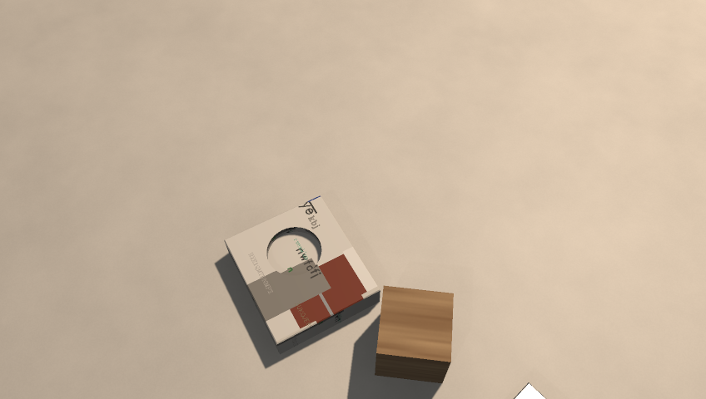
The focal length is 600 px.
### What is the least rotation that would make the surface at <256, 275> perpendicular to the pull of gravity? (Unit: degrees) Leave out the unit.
0

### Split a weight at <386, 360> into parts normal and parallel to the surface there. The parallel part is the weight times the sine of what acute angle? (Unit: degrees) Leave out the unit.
90

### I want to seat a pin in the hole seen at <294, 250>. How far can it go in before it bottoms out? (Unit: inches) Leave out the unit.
0.2

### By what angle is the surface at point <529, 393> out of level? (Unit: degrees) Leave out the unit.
0

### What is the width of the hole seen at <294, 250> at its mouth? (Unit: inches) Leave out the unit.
1.2

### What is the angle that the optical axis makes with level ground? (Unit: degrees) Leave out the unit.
57

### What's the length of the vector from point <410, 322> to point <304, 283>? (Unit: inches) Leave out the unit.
2.6

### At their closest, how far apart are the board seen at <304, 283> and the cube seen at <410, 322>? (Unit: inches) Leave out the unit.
0.2

